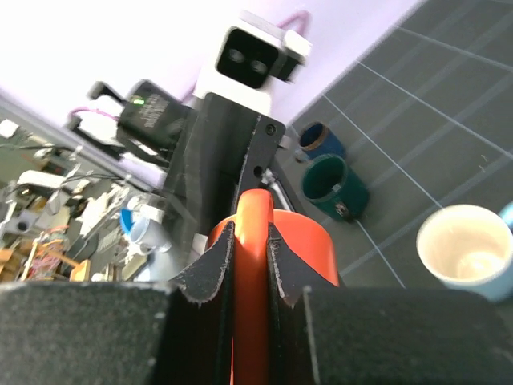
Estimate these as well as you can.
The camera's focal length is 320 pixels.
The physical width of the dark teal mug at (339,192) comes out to 8 cm.
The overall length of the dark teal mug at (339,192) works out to 12 cm.
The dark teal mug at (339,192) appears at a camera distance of 48 cm.
